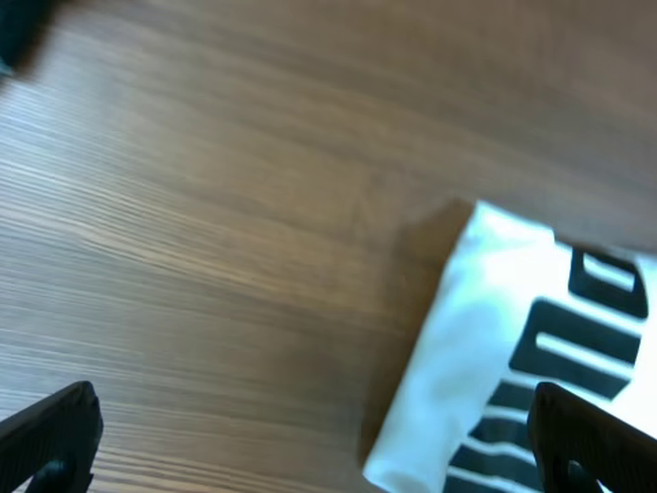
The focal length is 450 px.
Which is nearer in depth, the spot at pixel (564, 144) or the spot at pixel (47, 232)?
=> the spot at pixel (47, 232)
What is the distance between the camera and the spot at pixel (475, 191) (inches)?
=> 12.5 in
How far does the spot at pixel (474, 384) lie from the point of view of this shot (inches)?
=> 11.6 in
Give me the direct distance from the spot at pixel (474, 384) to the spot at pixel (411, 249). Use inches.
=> 3.9 in
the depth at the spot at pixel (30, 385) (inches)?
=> 10.3 in
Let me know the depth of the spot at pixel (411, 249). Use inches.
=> 12.2 in
